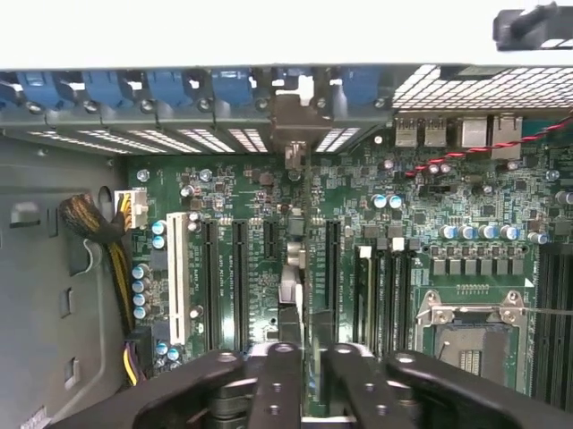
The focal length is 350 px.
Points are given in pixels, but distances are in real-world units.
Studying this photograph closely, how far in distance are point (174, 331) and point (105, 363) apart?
0.149 ft

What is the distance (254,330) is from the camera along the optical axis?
241mm

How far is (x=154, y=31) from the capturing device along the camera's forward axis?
8.2 cm

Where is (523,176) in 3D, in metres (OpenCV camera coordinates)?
(0.159, -0.028, 0.233)

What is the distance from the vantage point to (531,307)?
0.746 feet

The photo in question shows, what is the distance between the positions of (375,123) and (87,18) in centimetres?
9.5

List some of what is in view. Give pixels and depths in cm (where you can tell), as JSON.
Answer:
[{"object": "gpu", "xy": [307, 287]}, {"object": "CPU socket", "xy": [470, 331], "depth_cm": 23.8}]

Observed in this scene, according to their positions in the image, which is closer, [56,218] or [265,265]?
[56,218]

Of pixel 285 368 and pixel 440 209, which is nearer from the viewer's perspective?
pixel 285 368

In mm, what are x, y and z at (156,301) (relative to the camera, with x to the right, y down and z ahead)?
(-88, 57, 240)

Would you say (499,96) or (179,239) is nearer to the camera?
(499,96)

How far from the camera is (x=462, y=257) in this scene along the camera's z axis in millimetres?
236

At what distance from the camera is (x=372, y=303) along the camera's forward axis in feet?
0.778

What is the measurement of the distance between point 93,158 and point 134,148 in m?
0.028

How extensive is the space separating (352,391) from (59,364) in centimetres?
16.4

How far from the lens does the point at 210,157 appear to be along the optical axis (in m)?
0.235

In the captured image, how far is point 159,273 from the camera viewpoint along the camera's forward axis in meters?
0.239

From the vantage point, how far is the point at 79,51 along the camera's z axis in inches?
3.24
